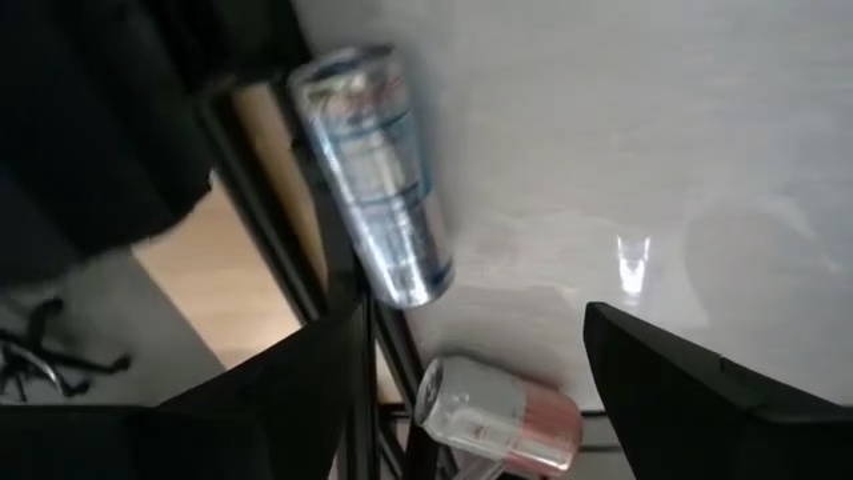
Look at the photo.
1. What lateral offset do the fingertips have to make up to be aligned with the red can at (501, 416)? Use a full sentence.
The horizontal offset in the image from the tool tip to the red can at (501, 416) is 4.1 cm to the right.
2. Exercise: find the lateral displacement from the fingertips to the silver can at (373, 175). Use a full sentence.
Lining my fingers up with the silver can at (373, 175) takes a sideways move of 3.6 cm to the left.
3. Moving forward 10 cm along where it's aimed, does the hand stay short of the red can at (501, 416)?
Yep
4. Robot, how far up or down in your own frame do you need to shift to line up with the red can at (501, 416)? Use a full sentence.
The up/down offset of the red can at (501, 416) from the tool axis, in the end effector's frame, is 16.6 cm down.
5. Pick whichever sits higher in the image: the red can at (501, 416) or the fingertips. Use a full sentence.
In the image, the fingertips appear higher than the red can at (501, 416).
